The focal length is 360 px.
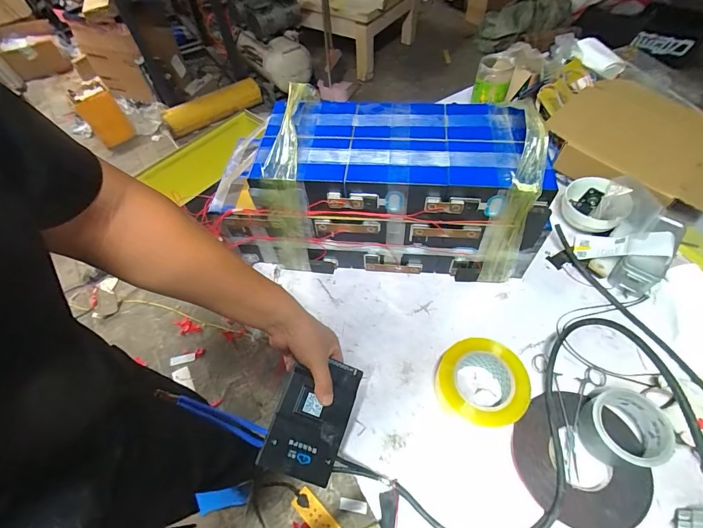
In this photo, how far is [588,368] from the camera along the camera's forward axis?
1.869 feet

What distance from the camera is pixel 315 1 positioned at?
79.67 inches

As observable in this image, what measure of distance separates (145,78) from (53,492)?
2.36 m

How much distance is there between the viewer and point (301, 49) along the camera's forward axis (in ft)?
6.13

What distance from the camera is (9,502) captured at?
8.62 inches

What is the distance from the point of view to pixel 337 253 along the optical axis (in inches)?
26.59

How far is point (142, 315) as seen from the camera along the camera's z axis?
1.49 metres

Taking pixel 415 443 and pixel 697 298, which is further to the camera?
pixel 697 298

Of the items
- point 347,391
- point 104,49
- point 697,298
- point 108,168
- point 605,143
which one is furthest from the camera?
point 104,49

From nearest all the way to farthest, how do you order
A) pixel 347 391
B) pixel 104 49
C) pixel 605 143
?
pixel 347 391 → pixel 605 143 → pixel 104 49

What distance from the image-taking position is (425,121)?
591mm

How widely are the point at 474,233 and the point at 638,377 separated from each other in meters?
0.34

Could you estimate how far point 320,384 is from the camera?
1.635 feet

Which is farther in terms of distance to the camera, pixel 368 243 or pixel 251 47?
pixel 251 47

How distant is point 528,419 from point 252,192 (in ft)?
1.75

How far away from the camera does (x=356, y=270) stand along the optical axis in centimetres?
71.4

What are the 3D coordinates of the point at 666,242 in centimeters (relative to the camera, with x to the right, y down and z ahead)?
(52.5, -3.7, 60.1)

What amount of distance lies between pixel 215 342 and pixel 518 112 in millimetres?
1282

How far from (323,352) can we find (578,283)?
19.05 inches

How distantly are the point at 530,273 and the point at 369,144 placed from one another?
39.0 centimetres

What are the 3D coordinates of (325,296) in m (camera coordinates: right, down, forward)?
(-0.050, 0.061, 0.687)

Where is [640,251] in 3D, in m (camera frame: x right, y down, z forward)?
(0.495, -0.021, 0.619)
